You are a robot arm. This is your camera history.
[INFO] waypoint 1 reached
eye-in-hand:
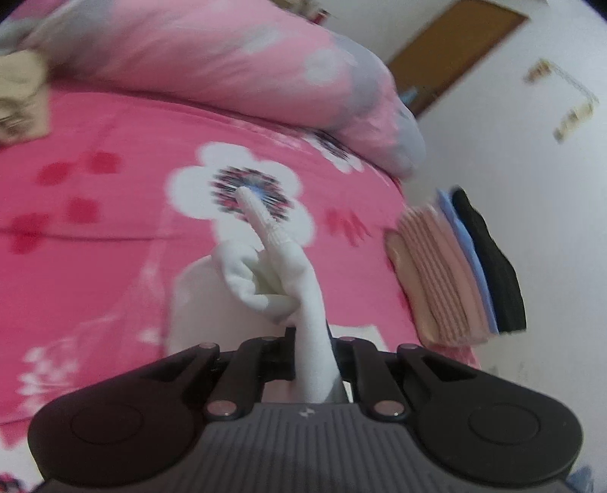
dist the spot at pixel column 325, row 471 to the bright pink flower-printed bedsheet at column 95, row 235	12 inches
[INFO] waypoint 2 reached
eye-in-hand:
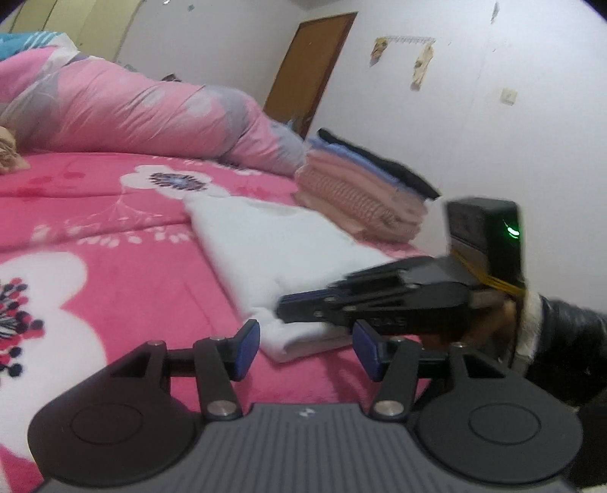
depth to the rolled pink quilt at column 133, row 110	21 inches
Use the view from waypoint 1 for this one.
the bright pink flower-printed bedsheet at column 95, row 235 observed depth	10 inches
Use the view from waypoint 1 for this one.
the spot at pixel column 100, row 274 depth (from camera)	9 inches
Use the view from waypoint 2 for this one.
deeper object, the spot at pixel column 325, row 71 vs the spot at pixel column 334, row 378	the spot at pixel column 325, row 71
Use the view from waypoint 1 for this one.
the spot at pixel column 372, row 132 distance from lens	29 inches
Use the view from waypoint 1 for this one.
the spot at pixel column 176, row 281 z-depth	11 inches
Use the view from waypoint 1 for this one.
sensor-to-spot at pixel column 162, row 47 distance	12 inches
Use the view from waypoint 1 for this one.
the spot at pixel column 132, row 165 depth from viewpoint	12 inches
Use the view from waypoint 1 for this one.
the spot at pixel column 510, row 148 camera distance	47 inches
